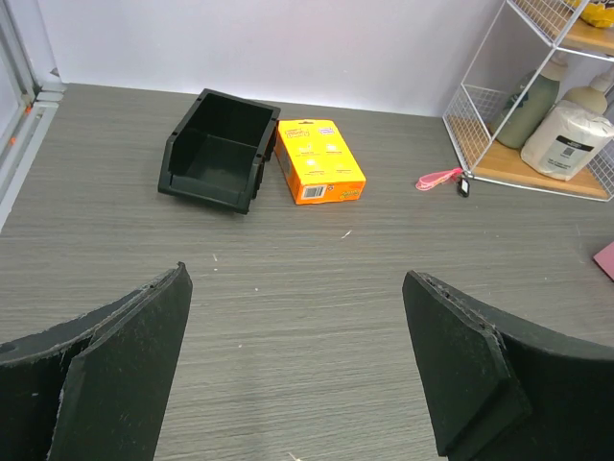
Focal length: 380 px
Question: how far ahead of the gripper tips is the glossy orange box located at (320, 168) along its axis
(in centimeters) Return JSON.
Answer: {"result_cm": 34.0}

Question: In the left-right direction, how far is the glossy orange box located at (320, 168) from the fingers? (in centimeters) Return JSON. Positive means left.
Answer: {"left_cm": -2.5}

